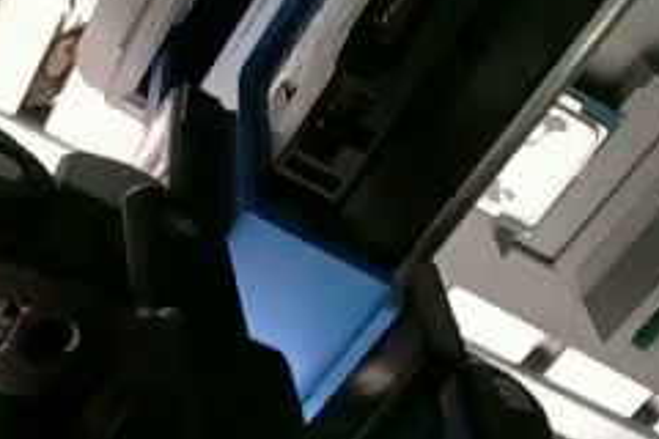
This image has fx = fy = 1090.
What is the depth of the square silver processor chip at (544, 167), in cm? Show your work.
True span ≈ 3.4 cm
Opposite edges: (504, 220), (593, 105)
Span in pixels = √((593 − 504)² + (220 − 105)²) = 145 px
Distance = focal length × true span ÷ span in pixels = 1090 × 3.4 ÷ 145 = 25.6 cm
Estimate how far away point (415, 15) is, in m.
0.125
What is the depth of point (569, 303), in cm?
29.2
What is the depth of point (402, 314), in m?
0.135
